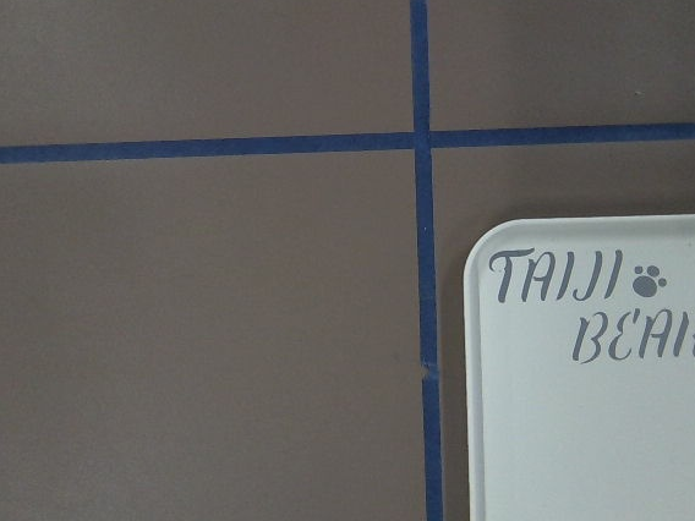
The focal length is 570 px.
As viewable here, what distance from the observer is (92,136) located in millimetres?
336

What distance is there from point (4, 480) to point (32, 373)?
0.07 m

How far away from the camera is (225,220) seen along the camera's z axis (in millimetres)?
336

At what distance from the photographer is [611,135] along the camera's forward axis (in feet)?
1.09

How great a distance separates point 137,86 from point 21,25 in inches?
3.05

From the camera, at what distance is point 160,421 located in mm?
340

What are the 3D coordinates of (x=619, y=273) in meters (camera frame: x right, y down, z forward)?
(0.159, 0.008, 0.332)

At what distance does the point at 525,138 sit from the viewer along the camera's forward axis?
33.3 cm

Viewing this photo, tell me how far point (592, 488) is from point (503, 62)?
0.841ft

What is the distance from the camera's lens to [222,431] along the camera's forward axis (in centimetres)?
34.0

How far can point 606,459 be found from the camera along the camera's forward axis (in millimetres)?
335

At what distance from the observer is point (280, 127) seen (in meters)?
0.33

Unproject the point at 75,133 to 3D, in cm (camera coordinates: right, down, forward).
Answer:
(-16.0, -7.5, 33.6)

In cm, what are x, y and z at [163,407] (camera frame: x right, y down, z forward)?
(-11.0, 8.8, 34.0)

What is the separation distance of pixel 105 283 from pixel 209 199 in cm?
7.9

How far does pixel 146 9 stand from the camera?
0.33 meters

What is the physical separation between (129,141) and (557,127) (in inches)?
9.90

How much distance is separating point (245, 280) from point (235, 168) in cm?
6.7
